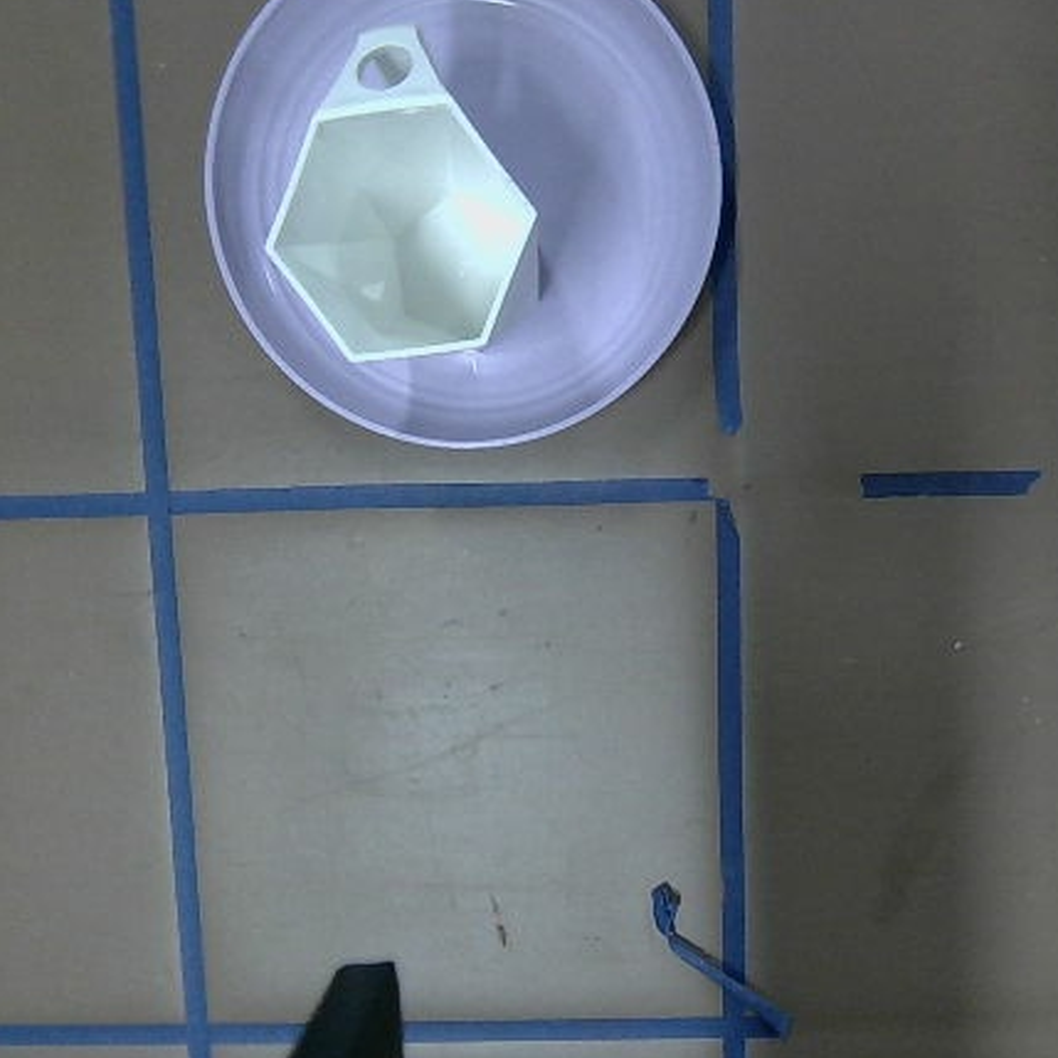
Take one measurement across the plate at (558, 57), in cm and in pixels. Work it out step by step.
Physical span ≈ 20.1 cm
Edges: (208, 207), (718, 207)
Apparent span = 718 - 208 = 510 px
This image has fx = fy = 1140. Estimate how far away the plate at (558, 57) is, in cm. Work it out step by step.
Distance = focal length × physical span / apparent span = 1140 × 20.1 / 510 = 44.9 cm
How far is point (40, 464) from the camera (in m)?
0.485
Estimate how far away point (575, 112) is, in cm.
46.0
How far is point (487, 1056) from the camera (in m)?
0.516
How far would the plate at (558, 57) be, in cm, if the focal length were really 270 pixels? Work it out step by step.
Distance = focal length × physical span / apparent span = 270 × 20.1 / 510 = 10.6 cm
